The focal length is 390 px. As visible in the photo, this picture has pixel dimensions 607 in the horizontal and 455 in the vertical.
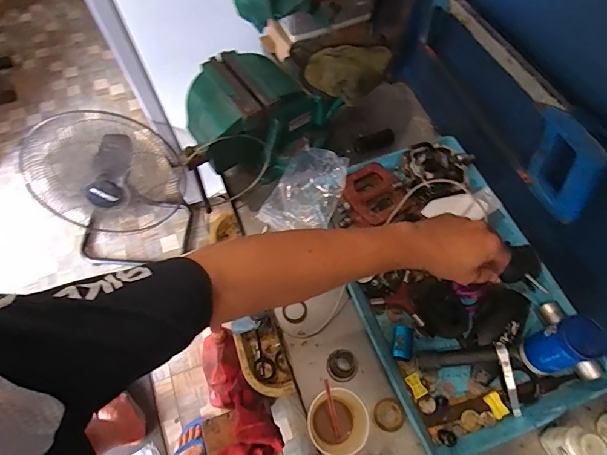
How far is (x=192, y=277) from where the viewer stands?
1.105 feet

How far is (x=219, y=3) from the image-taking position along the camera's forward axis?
3.418 feet

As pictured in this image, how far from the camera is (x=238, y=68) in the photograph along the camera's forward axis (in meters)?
0.570

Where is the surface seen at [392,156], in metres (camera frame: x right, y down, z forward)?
(0.161, -0.129, 0.705)

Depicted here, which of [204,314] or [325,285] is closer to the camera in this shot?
[204,314]

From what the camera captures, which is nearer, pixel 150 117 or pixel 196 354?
pixel 150 117

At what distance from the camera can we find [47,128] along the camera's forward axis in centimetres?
168.4

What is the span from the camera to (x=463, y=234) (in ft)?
1.497

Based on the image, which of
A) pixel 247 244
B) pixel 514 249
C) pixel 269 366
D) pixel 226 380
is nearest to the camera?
pixel 247 244

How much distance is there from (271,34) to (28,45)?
1.727 metres

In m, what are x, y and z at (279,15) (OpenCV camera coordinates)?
(-0.048, -0.420, 0.764)

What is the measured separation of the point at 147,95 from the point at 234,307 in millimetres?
997

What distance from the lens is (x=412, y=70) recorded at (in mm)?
750

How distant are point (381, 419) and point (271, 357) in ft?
0.728

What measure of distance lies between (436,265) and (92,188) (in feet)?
3.559

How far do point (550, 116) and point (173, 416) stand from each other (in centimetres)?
131.9

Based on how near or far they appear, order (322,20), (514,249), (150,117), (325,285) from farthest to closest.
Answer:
1. (150,117)
2. (322,20)
3. (514,249)
4. (325,285)

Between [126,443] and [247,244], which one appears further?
[126,443]

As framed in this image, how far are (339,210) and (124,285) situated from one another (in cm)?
40.7

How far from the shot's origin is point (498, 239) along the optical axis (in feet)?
1.525

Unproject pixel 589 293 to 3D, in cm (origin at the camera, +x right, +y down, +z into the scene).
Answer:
(41.2, 9.5, 56.5)

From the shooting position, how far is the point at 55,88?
186.1 centimetres

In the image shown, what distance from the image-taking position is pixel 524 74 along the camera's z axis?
1.600ft
